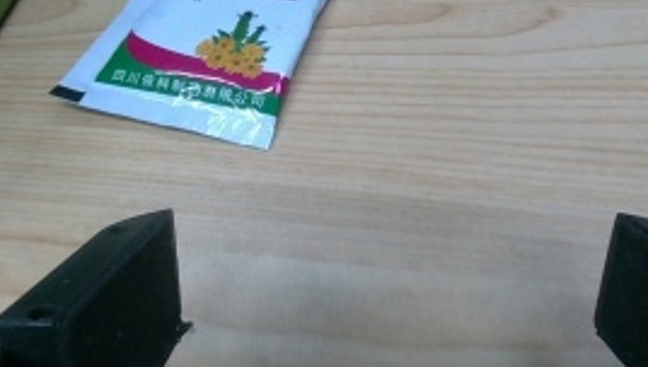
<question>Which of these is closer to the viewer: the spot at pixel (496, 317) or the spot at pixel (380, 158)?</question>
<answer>the spot at pixel (496, 317)</answer>
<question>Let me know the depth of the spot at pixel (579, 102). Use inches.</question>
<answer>5.8 inches</answer>
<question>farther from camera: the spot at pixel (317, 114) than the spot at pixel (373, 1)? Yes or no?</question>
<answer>no</answer>
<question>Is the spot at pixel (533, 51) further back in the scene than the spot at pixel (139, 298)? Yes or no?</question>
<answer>yes</answer>
